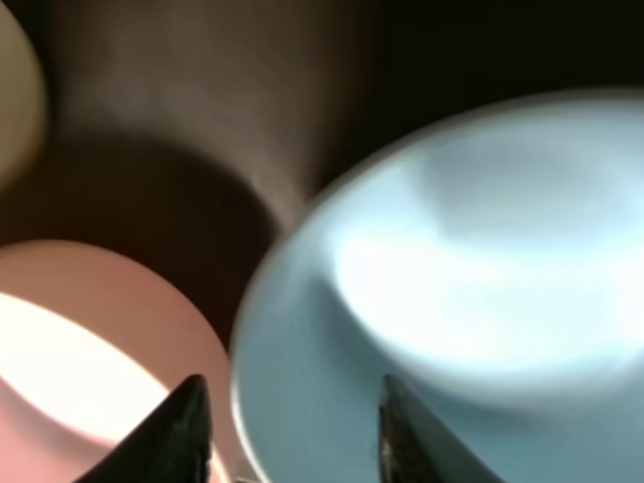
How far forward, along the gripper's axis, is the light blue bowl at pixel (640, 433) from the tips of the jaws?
0.9 in
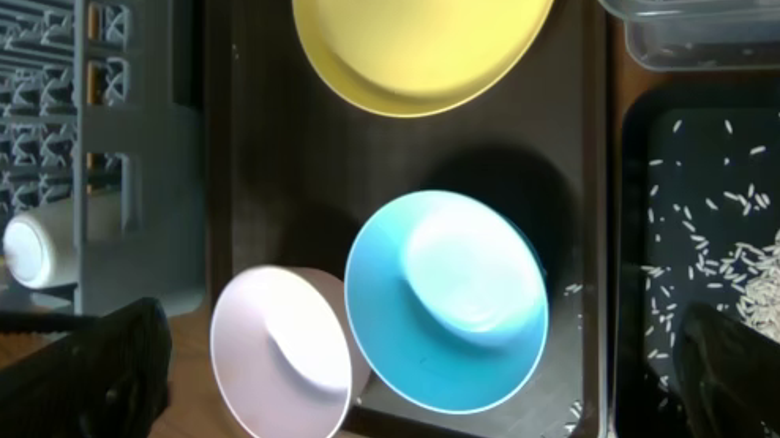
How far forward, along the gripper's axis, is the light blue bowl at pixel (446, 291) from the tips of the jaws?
7.4 in
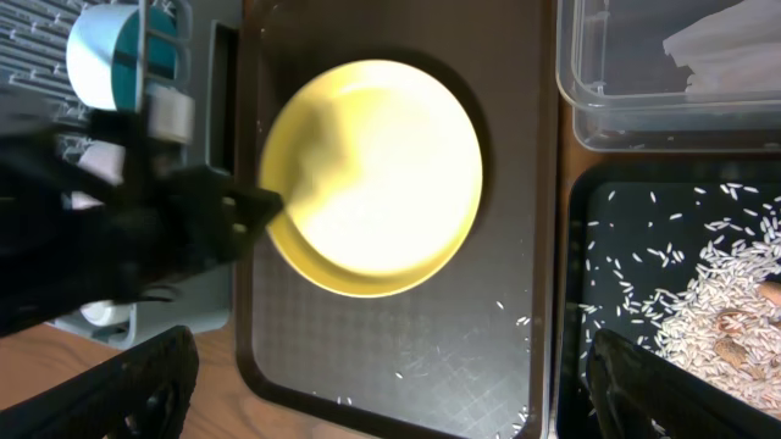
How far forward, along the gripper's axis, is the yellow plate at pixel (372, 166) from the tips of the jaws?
10.1 in
